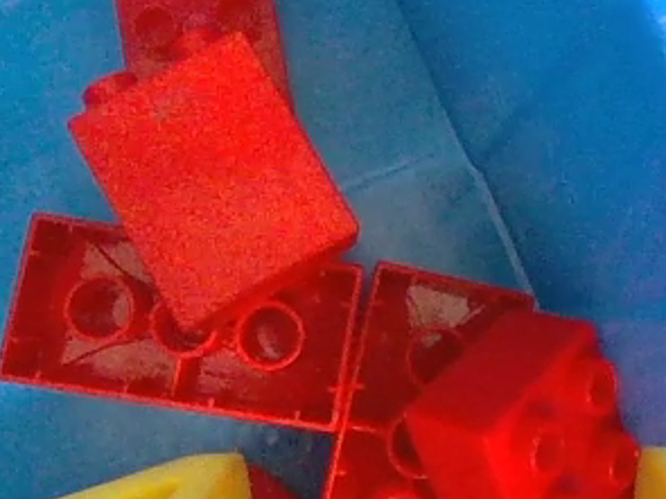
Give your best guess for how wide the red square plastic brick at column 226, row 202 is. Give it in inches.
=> roughly 1.2 inches
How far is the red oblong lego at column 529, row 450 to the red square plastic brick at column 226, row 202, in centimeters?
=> approx 6.1 centimeters
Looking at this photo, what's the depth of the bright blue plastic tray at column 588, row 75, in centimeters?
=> It's about 11.6 centimeters away.
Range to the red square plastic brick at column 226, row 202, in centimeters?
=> It's roughly 13.9 centimeters from the lens.
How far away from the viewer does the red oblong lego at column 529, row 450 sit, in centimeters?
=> Close to 13.8 centimeters.
